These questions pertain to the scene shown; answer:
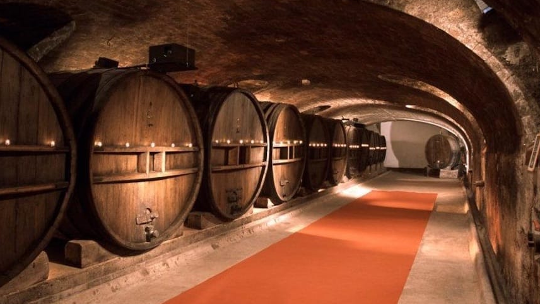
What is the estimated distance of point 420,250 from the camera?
18.7 feet

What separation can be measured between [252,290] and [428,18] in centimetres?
275

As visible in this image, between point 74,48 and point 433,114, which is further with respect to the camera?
point 433,114

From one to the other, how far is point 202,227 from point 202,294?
4.45 feet

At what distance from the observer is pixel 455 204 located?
10.2 meters

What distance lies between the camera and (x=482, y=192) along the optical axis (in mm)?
7415

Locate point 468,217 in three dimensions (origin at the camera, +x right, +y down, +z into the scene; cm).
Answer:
(371, 122, 822)

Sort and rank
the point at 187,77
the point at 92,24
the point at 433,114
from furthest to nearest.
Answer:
the point at 433,114
the point at 187,77
the point at 92,24

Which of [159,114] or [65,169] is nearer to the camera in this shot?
[65,169]

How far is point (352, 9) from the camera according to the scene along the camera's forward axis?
4.03 meters

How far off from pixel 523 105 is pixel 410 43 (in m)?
1.72

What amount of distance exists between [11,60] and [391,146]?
24664mm

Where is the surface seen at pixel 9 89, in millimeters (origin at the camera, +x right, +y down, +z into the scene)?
(-1657, -395, 2732)

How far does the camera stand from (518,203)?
11.1 feet

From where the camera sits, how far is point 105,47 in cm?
558

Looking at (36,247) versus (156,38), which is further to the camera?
(156,38)

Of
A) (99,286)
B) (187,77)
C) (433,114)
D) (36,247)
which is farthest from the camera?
(433,114)

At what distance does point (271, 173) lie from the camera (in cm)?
688

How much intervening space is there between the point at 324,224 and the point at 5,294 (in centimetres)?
533

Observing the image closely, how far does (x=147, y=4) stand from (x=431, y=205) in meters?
7.89

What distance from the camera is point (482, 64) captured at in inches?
137

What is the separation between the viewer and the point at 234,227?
588 cm

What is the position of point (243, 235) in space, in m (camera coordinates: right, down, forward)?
(-0.37, 1.16, 6.03)
